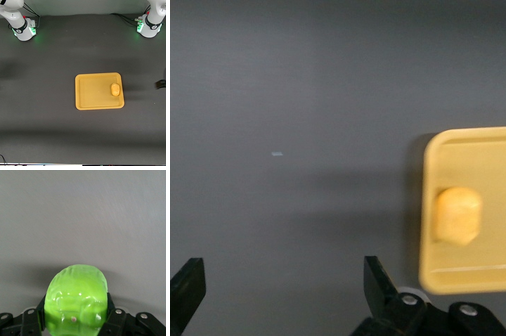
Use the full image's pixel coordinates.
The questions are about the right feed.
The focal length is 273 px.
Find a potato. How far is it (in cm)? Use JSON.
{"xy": [458, 214], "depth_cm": 38.3}
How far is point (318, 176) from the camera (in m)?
0.42
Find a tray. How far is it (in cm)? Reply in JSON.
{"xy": [497, 176], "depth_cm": 42.5}
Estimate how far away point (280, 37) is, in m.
0.39
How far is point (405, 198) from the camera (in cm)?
43.2
